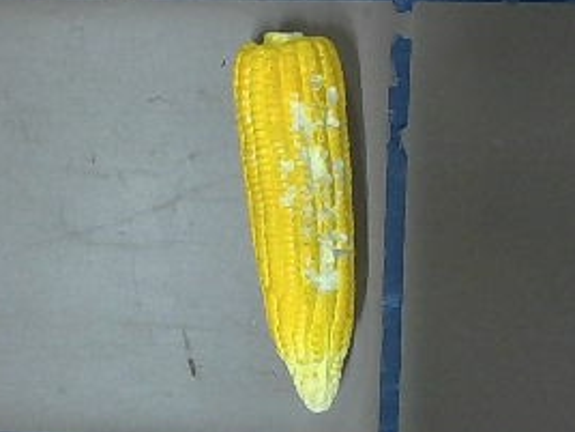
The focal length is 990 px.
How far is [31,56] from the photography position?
0.487 metres

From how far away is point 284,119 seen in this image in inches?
17.82

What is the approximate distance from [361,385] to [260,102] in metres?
0.164

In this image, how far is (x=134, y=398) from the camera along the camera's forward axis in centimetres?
53.2

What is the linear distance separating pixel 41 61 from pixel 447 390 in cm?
26.5

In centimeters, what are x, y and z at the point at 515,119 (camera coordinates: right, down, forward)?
(11.2, -4.7, 48.2)

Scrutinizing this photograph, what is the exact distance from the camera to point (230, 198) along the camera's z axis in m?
0.501

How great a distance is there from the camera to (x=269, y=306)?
487mm

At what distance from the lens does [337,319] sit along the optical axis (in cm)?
48.4

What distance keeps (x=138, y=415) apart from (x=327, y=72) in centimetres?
21.2

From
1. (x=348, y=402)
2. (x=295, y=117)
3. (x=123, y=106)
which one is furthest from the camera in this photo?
(x=348, y=402)

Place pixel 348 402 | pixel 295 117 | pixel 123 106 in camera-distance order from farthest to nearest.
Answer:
pixel 348 402
pixel 123 106
pixel 295 117

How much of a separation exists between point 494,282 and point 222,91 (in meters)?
0.168

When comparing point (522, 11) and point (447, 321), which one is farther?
point (447, 321)

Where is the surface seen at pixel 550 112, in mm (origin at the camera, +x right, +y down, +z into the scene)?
(128, -50, 480)

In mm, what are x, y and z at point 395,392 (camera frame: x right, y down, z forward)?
(56, 91, 523)

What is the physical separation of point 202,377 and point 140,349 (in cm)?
3.6

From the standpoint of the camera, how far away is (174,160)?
49.7 centimetres

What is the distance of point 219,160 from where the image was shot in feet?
1.628

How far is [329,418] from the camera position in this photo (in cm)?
52.9

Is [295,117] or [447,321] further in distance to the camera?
[447,321]

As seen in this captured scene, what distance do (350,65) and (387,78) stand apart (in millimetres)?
19

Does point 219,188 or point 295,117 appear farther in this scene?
point 219,188
